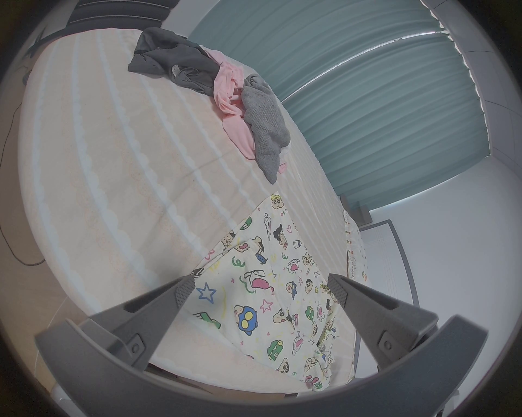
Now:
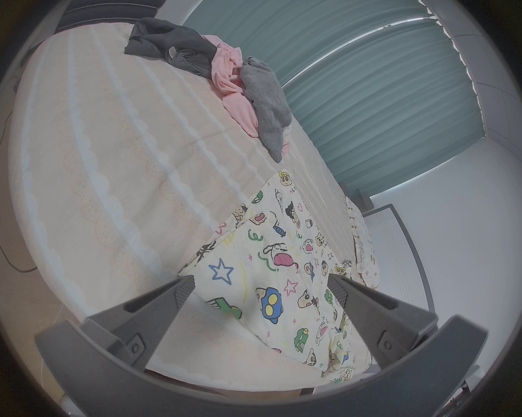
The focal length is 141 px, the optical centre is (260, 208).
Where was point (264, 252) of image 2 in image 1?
[244, 277]
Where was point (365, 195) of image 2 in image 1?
[365, 208]
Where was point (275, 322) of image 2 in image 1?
[249, 334]
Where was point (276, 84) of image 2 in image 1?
[276, 108]
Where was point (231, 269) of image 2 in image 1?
[214, 291]
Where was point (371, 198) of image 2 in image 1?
[370, 212]
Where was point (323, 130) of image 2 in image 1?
[326, 142]
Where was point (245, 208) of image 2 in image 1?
[233, 235]
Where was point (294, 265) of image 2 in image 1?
[269, 289]
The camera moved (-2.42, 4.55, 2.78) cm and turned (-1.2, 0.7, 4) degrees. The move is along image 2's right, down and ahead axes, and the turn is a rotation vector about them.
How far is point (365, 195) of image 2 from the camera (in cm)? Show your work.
In image 1: (365, 208)
Lens distortion: too large to triangulate
Depth: about 152.1 cm
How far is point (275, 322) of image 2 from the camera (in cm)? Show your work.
In image 1: (249, 334)
Lens distortion: too large to triangulate
Depth: about 14.8 cm
